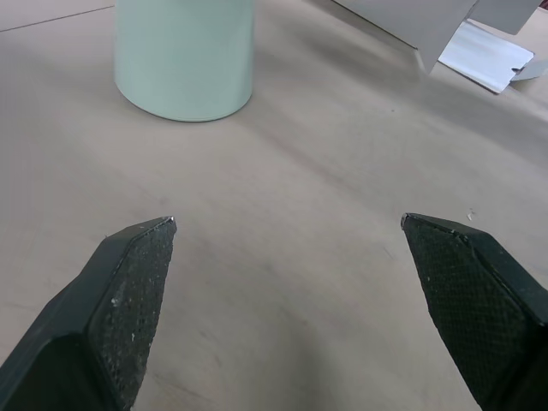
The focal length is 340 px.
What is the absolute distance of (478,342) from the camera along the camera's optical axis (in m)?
0.068

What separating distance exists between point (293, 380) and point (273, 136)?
0.441ft

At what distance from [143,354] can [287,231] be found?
0.096 metres

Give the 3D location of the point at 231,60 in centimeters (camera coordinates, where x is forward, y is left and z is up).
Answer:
(17.9, 2.3, 7.7)

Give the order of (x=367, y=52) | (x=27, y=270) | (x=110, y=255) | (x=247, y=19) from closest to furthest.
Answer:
(x=110, y=255) → (x=27, y=270) → (x=247, y=19) → (x=367, y=52)

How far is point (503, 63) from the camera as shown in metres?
0.364

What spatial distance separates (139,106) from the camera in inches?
7.40

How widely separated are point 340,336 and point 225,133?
0.412ft

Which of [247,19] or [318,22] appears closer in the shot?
[247,19]

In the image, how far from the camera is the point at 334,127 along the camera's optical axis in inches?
8.93

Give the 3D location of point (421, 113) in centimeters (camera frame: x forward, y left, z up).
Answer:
(26.8, -11.7, 7.3)

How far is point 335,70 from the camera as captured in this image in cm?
28.3

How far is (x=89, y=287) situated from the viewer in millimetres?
60

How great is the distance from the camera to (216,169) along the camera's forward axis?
176 mm

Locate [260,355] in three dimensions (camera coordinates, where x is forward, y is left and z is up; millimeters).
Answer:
(121, 5, -54)

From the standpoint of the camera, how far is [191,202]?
0.159 m

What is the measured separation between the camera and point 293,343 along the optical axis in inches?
4.96

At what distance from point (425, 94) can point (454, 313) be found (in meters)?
0.264

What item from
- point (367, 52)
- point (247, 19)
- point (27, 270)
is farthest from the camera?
point (367, 52)

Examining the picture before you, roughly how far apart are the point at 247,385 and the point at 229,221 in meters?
0.070

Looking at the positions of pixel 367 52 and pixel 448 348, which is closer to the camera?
pixel 448 348

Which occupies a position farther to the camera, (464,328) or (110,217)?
(110,217)

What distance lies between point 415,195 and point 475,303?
5.48 inches
